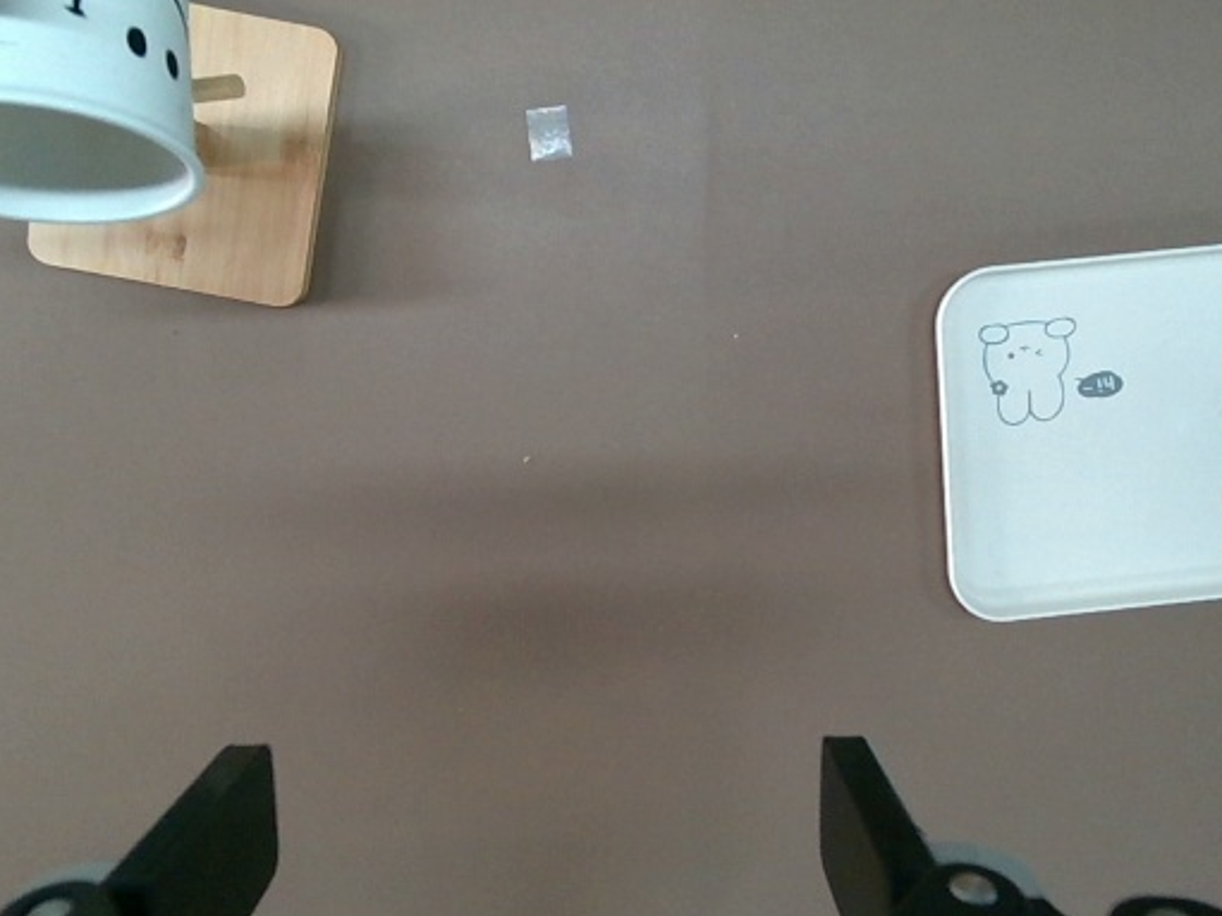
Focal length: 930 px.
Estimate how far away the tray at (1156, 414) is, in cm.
57.9
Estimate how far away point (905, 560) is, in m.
0.57
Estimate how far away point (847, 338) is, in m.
0.55
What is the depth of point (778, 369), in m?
0.56
